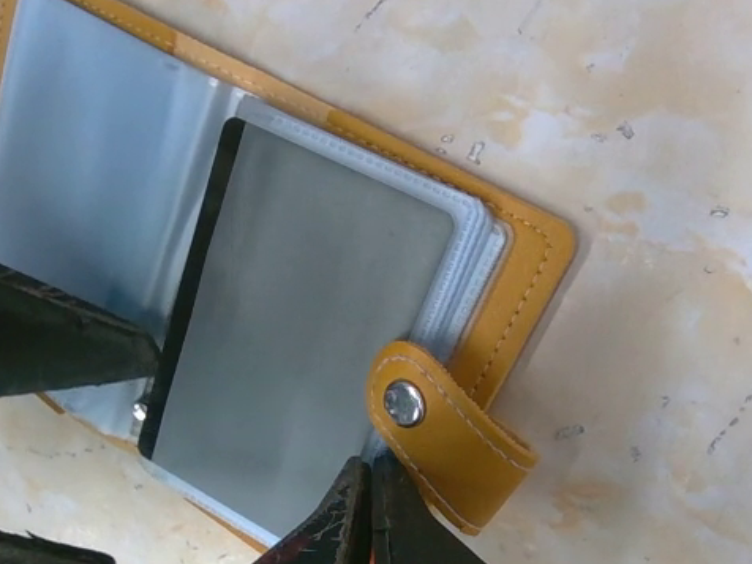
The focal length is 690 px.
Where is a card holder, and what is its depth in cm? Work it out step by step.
Position in the image: (117, 101)
Edge pixels: (152, 460), (326, 104)
Size in the image = √((326 - 152)² + (460 - 104)²) = 396 px
Real size ≈ 9.5 cm
Depth = focal length × real size / size in the image = 690 × 9.5 / 396 = 16.6 cm
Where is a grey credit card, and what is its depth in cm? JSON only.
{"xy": [318, 245], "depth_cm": 14.3}
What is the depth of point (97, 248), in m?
0.174
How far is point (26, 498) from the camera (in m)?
0.212
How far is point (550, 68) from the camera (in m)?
0.128
